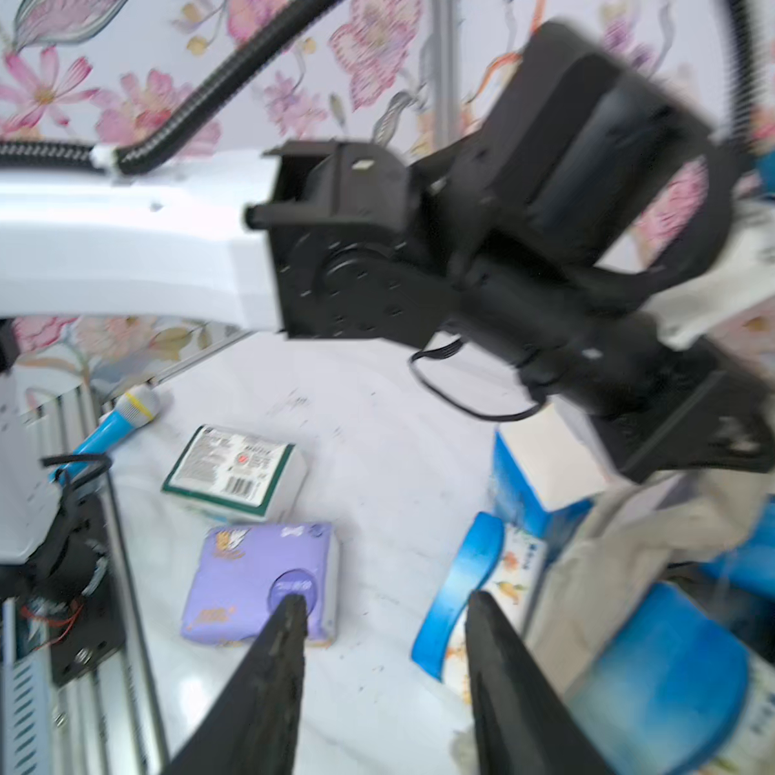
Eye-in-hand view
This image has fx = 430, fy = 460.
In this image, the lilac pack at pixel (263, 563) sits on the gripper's left.
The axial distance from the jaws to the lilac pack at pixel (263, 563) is 0.240 meters.
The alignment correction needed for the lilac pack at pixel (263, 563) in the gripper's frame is 0.122 meters to the left and 0.260 meters down.
